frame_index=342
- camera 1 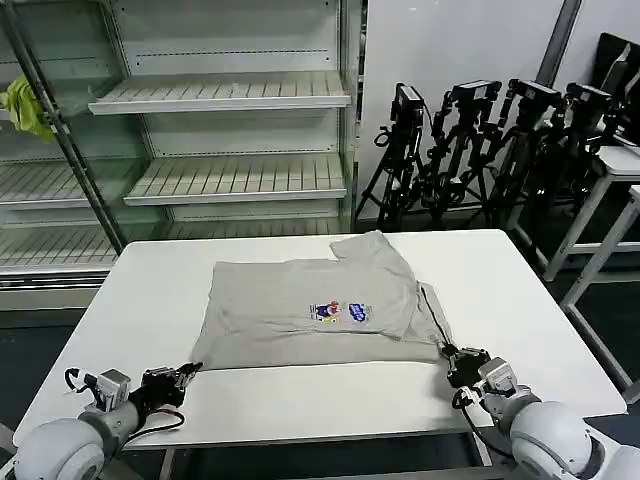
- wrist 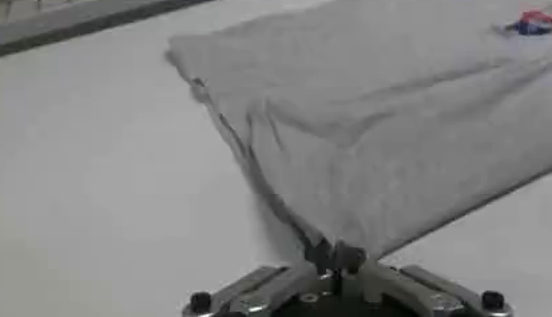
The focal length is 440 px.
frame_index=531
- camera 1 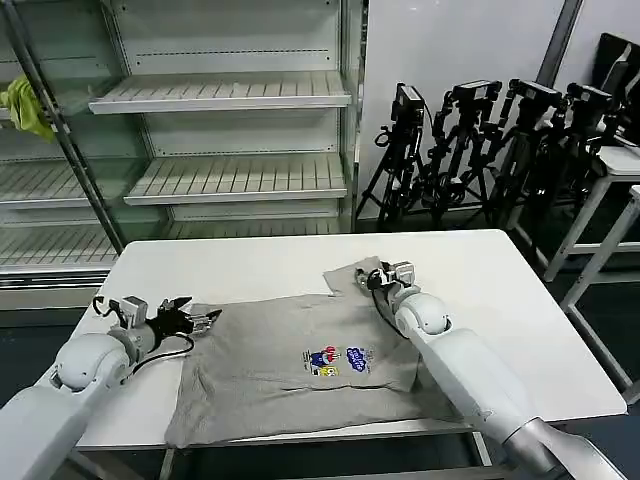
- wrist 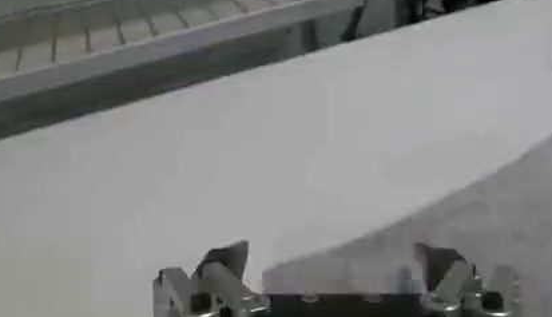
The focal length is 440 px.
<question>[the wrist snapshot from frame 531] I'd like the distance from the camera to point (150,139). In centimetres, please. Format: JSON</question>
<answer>{"answer_cm": 38.4}</answer>
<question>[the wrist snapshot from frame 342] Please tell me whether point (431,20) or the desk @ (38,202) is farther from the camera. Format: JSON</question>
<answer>{"answer": "point (431,20)"}</answer>
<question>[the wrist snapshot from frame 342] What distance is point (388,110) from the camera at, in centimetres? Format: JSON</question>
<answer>{"answer_cm": 31.9}</answer>
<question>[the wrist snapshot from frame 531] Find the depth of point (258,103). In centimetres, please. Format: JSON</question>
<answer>{"answer_cm": 40.8}</answer>
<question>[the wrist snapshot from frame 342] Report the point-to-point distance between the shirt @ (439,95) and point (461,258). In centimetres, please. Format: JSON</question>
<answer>{"answer_cm": 14.2}</answer>
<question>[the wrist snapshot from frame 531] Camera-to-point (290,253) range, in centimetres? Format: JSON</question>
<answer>{"answer_cm": 25.7}</answer>
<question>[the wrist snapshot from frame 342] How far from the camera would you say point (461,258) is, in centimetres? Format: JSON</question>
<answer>{"answer_cm": 22.3}</answer>
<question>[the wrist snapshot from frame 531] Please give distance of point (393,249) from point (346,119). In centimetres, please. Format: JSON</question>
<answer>{"answer_cm": 14.6}</answer>
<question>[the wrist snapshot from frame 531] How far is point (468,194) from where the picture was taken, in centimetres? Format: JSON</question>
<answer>{"answer_cm": 27.2}</answer>
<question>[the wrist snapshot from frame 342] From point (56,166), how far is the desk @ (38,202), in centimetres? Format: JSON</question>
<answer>{"answer_cm": 3.8}</answer>
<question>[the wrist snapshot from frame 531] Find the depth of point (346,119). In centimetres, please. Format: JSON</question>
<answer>{"answer_cm": 36.5}</answer>
